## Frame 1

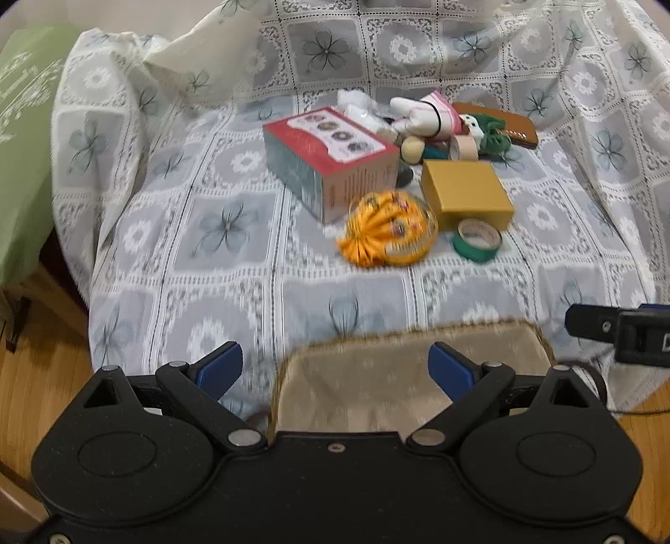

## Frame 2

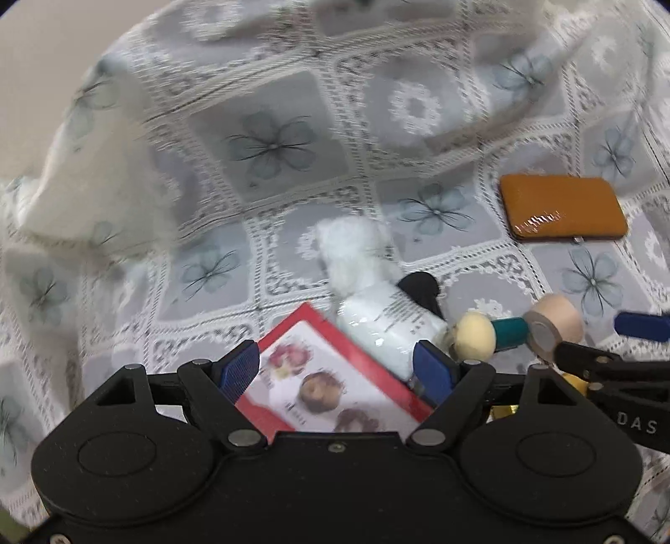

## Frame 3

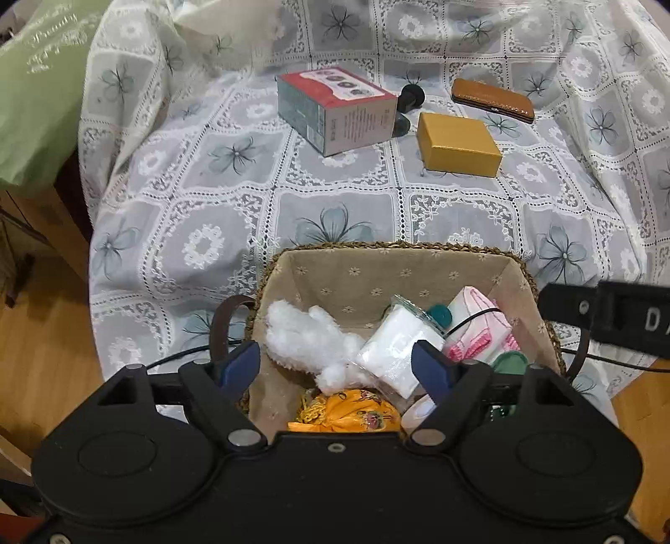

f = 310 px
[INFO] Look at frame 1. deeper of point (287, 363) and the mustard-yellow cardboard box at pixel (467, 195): the mustard-yellow cardboard box at pixel (467, 195)
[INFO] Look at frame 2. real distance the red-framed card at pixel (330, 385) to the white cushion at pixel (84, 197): 28.1 cm
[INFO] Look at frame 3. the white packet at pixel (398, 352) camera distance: 23.8 cm
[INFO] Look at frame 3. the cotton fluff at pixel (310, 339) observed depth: 22.7 cm
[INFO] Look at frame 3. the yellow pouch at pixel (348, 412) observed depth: 20.9 cm
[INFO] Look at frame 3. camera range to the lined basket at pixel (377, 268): 27.1 cm
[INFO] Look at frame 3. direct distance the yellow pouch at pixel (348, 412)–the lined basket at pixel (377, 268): 12.4 cm
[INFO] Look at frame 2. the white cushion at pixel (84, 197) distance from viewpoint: 22.3 cm
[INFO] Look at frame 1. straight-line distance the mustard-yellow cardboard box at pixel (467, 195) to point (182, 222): 31.5 cm
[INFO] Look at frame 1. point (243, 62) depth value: 41.9 cm
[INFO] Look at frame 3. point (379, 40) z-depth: 42.7 cm
